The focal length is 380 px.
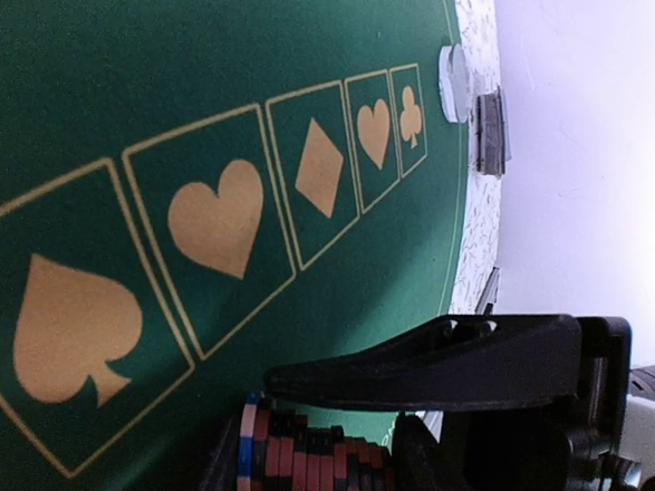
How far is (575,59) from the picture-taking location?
19.31 inches

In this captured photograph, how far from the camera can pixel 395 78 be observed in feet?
0.559

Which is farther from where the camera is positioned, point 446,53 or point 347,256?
point 446,53

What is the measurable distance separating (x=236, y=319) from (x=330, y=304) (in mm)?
50

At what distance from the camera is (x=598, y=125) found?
1.666 feet

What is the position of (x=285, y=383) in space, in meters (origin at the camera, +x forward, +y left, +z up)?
(0.089, 0.010, -0.034)

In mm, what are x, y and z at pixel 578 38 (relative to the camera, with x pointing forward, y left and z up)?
(474, -420, 341)

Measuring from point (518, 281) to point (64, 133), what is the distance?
758mm

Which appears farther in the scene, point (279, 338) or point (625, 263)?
point (625, 263)

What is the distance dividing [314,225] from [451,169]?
18.4cm

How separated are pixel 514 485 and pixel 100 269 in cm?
12.5

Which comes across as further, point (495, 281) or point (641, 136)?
point (495, 281)

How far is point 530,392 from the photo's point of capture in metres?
0.082

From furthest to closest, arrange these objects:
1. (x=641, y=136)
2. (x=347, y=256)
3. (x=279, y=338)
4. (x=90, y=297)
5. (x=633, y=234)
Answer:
(x=633, y=234)
(x=641, y=136)
(x=347, y=256)
(x=279, y=338)
(x=90, y=297)

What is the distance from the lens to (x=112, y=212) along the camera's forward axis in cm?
6.6

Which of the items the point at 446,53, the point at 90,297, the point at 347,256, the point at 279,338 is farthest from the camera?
the point at 446,53

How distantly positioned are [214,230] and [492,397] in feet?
0.260

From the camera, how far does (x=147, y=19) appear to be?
64 millimetres

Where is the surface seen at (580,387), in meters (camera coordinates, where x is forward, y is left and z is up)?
(0.086, -0.071, -0.040)

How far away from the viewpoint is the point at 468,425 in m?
0.118

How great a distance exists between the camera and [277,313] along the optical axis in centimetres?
11.5

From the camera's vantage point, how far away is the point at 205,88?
0.081 metres

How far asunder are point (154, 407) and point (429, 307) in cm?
21.6
